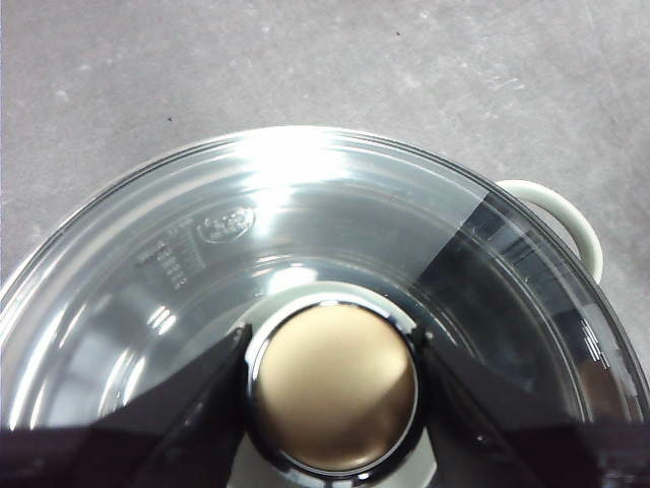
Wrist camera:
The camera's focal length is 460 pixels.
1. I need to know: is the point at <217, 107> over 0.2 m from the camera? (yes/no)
yes
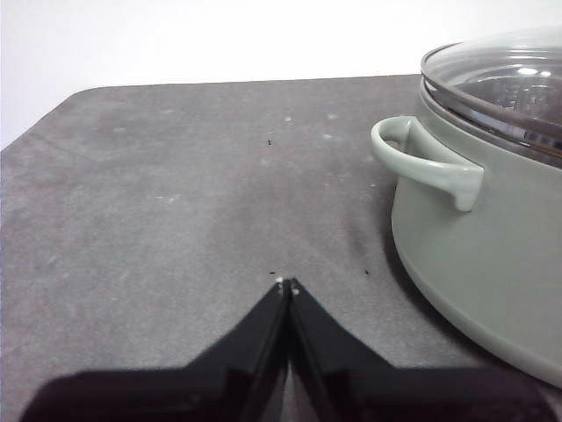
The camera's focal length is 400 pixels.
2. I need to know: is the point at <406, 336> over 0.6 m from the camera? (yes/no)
no
